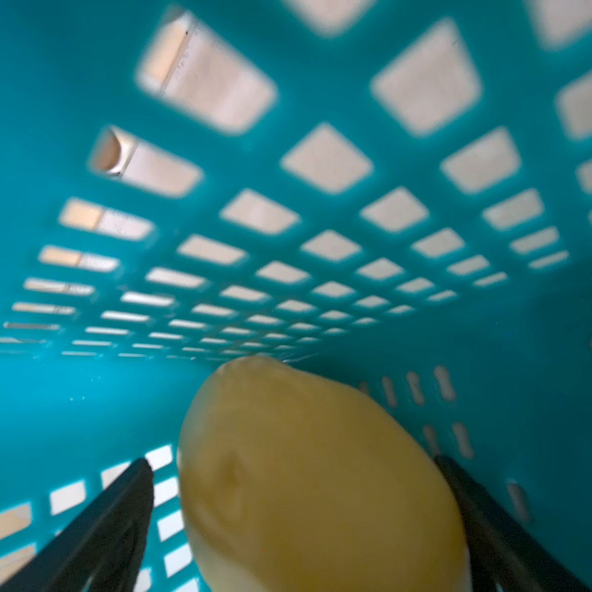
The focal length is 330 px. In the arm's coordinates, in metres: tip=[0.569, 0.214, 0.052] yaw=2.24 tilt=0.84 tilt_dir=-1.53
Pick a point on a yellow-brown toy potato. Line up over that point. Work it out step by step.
Yellow-brown toy potato: pixel (318, 502)
Spot straight below the gripper: (289, 477)
Gap right in the picture ≈ 0.020 m
Gap up in the picture ≈ 0.008 m (as if seen from straight overhead; perspective puts the point's pixel below the landing spot)
Picture right, in the arm's axes = (cos(yaw), sin(yaw)) = (cos(2.24), sin(2.24)) = (-0.620, 0.784)
Picture up, in the arm's axes = (-sin(yaw), cos(yaw)) = (-0.784, -0.620)
Move = gap right × picture right + gap up × picture up = 0.020 × (-0.620, 0.784) + 0.008 × (-0.784, -0.620) = (-0.019, 0.011) m
New position = tip + move = (0.569, 0.214) + (-0.019, 0.011) = (0.550, 0.225) m
Distance to move = √((-0.019)² + 0.011²) = 0.022 m
Lined up already (within 0.02 m)? 0.022 ≥ 0.02, so no
